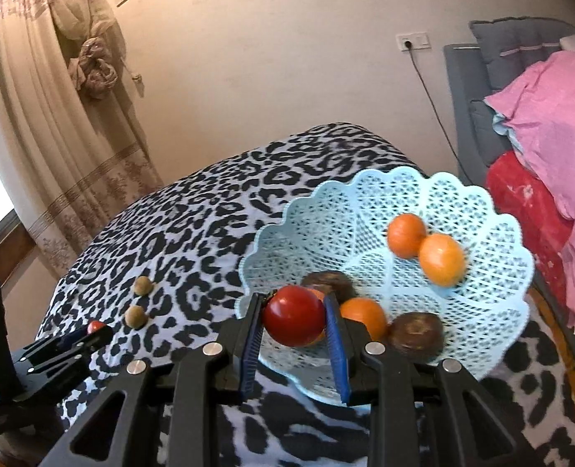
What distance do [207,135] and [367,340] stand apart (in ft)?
4.46

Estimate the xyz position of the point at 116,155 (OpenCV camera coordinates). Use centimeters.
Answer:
(-94.0, -43.2, 112.5)

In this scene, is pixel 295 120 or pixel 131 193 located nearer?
pixel 131 193

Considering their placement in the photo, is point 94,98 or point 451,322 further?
point 94,98

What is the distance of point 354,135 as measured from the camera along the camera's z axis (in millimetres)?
480

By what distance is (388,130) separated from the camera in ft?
3.82

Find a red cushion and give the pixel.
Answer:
(531, 215)

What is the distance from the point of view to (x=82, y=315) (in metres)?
0.33

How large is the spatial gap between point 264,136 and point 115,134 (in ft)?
2.75

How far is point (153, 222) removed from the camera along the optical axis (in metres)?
0.48

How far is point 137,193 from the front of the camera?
3.865ft

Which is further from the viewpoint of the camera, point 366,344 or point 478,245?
point 478,245

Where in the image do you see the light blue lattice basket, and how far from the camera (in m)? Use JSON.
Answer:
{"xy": [493, 256], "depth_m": 0.148}

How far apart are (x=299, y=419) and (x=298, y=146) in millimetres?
490

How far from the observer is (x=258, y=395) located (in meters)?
0.16

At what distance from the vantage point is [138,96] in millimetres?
1087

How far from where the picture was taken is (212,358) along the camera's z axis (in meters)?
0.07

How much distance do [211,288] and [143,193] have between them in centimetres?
130.4

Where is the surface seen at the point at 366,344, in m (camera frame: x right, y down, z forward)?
(0.027, 0.037, 0.077)
